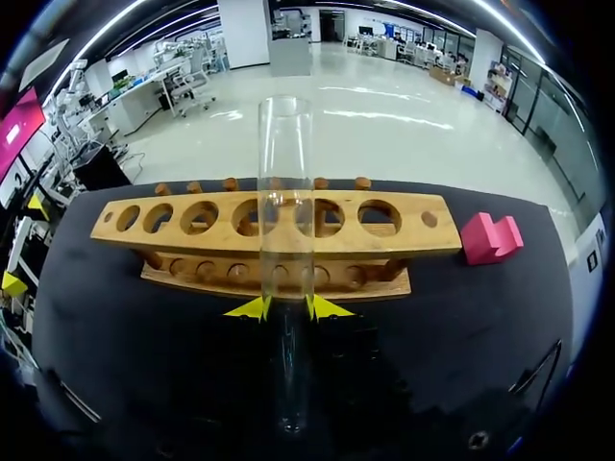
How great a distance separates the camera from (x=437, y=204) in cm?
9.0

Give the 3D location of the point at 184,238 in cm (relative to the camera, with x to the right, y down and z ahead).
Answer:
(-5.4, 0.7, 8.9)

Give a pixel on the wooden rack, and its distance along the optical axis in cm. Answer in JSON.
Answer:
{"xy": [423, 243], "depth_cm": 8.0}

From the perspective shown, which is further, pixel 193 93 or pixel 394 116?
pixel 193 93

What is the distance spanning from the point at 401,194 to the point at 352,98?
2.697 metres

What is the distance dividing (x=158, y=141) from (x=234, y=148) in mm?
1234

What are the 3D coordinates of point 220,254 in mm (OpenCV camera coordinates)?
(-35, 15, 91)

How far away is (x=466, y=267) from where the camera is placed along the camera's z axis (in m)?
0.147

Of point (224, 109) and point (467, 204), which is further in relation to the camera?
point (224, 109)

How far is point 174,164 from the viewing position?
158.0 cm

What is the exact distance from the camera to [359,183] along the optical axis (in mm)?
116

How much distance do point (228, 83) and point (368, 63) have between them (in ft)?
10.303

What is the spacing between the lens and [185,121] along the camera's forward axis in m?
2.121

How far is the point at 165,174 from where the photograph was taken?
1509 mm

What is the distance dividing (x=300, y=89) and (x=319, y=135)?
128.4cm

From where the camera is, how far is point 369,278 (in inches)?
5.62

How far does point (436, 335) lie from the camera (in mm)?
117

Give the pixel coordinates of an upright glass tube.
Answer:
(285, 192)
